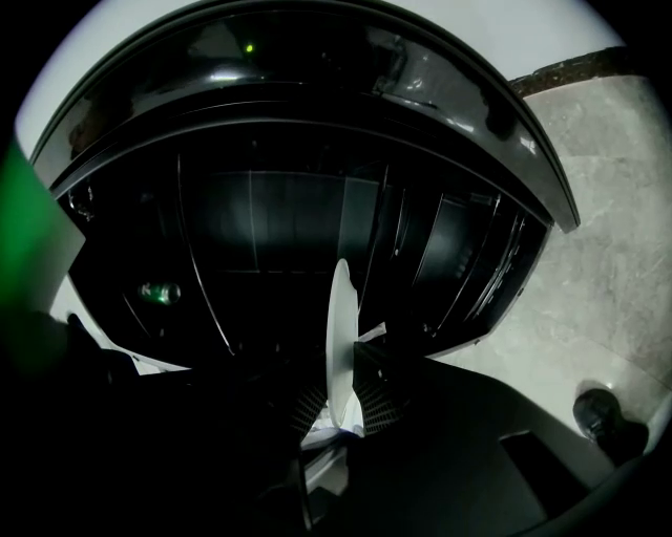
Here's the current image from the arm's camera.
- In this image, is the plate seen at (341,337) over 5 cm away from the camera?
- yep
- In three-dimensional space, how far apart are the spot at pixel (234,232) and the spot at pixel (277,171)?
- 18.9 cm
- How much distance separates the camera from the spot at pixel (342,244)?
- 43.6 cm
